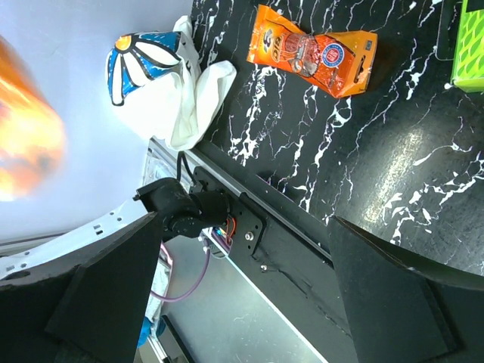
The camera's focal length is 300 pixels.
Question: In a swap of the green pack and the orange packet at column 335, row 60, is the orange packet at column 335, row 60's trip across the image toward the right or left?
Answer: right

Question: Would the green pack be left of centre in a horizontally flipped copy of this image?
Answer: yes

